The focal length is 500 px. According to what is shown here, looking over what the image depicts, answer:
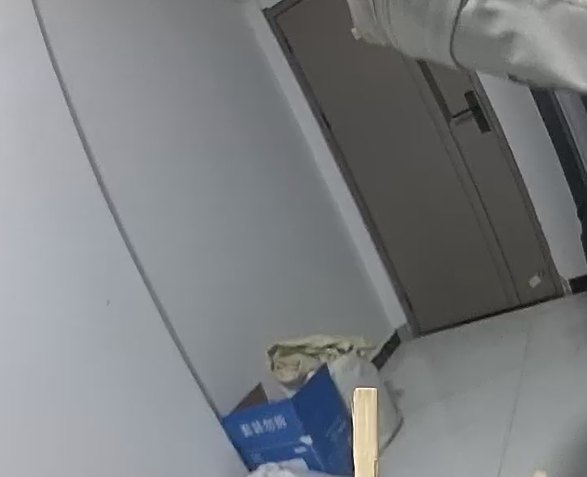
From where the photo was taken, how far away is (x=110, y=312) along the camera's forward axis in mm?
1304

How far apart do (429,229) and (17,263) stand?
1.940 meters

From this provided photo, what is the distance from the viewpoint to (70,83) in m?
1.479

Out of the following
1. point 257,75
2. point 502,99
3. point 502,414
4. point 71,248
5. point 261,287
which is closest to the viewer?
point 71,248

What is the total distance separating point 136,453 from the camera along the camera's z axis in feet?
3.844

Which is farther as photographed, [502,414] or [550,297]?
[550,297]

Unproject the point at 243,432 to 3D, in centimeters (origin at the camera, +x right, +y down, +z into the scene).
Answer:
(-15.9, 56.8, 140.1)

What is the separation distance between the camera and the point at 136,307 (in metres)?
1.381

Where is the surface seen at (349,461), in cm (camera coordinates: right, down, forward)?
(15.9, 65.8, 137.2)

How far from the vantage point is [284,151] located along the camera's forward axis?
2.421 metres

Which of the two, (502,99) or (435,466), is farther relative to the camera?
(502,99)

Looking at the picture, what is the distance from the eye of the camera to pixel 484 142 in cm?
225.3

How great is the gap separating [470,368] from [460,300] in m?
0.660

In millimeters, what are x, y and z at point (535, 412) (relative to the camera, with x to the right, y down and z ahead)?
(730, 504, 1311)

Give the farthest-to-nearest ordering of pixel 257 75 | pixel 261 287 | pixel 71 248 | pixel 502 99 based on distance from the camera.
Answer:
pixel 257 75 > pixel 502 99 > pixel 261 287 > pixel 71 248

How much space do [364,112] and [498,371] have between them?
1453 millimetres

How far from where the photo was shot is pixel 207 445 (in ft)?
4.445

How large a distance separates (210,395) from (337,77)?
1762 mm

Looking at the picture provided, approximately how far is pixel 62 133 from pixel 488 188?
1.857 meters

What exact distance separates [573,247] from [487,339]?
24.99 inches

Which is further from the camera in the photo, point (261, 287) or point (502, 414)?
point (261, 287)

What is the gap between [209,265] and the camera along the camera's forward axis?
170.8cm

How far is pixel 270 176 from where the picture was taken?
2232 mm
